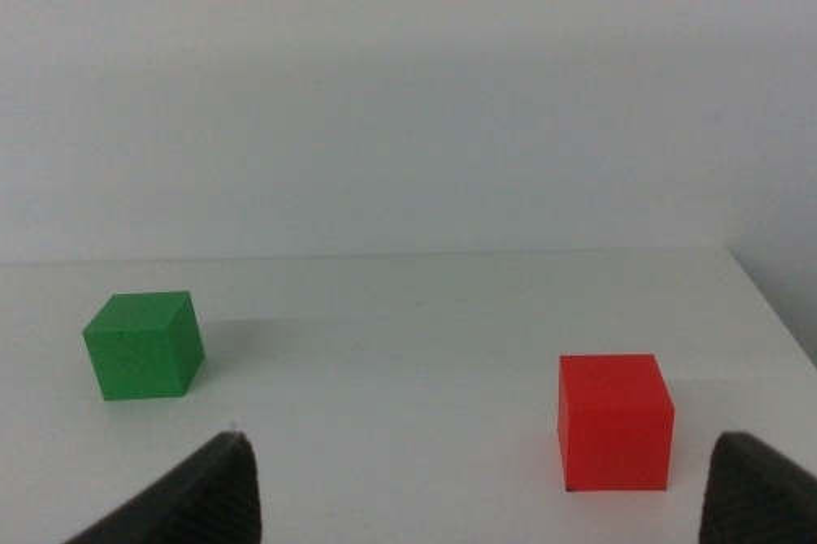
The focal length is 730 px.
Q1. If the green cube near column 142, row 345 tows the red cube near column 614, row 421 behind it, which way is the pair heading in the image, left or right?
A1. left

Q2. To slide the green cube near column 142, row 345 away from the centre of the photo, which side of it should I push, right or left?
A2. right

